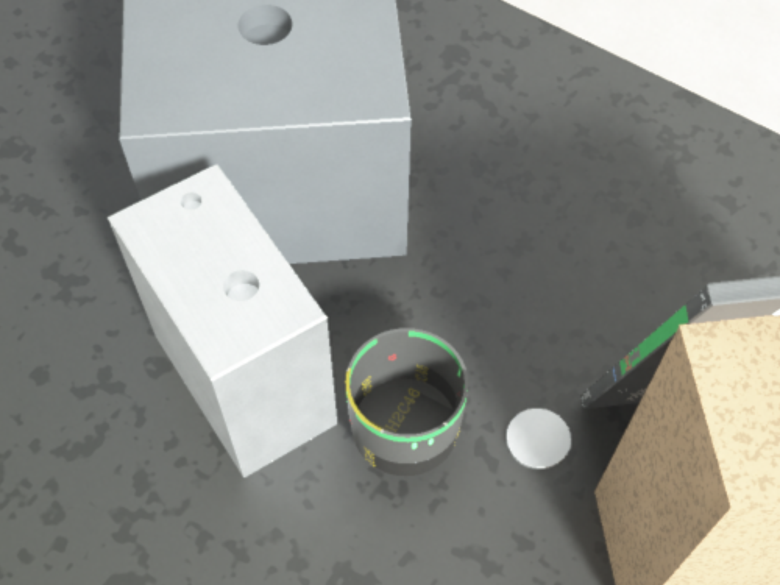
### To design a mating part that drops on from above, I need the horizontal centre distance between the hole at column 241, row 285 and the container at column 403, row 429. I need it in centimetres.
Approx. 5cm.

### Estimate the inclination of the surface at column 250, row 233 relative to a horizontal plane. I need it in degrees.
Approx. 0°.

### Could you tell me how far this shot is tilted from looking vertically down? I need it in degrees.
Approx. 31°.

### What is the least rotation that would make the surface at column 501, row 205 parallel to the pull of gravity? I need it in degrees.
Approx. 90°.

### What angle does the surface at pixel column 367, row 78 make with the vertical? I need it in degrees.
Approx. 90°.

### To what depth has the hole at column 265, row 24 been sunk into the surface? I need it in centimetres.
Approx. 1cm.

